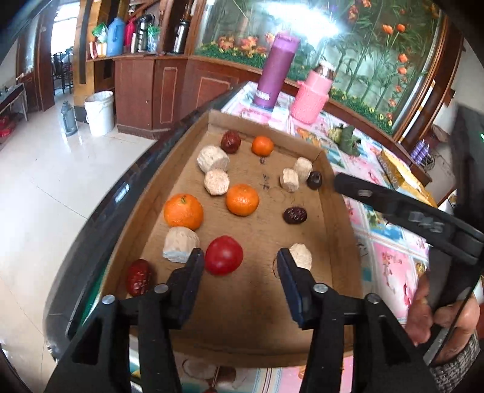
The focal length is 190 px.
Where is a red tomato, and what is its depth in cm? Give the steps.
Position in the image: (224, 255)
Edges: (224, 235), (224, 275)
Size in the image = 275 − 235 = 40 px
Actual size ≈ 3.2 cm
Distance from the camera = focal length × actual size ÷ size in the image = 190 × 3.2 ÷ 40 = 15.2 cm
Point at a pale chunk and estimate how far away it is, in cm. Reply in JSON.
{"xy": [301, 256], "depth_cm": 15.7}
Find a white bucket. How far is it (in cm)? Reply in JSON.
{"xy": [100, 112], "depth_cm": 113.4}
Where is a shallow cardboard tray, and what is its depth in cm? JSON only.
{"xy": [260, 317], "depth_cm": 13.5}
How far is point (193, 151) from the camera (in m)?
0.245
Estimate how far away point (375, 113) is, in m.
1.089
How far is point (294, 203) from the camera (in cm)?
23.3
